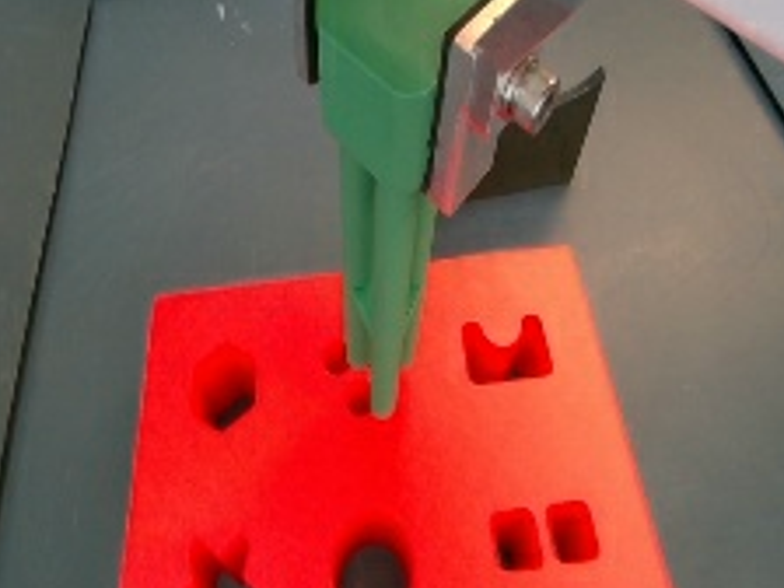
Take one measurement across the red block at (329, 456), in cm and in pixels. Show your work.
Actual size ≈ 23.0 cm
Edges: (138, 456), (631, 456)
Apparent size = 631 − 138 = 493 px
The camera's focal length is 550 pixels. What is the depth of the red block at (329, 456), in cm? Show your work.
Depth = focal length × actual size ÷ apparent size = 550 × 23.0 ÷ 493 = 25.7 cm
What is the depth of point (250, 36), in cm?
47.1
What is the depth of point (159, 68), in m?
0.458
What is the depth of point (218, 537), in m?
0.241
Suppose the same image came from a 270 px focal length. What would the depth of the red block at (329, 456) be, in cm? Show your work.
Depth = focal length × actual size ÷ apparent size = 270 × 23.0 ÷ 493 = 12.6 cm
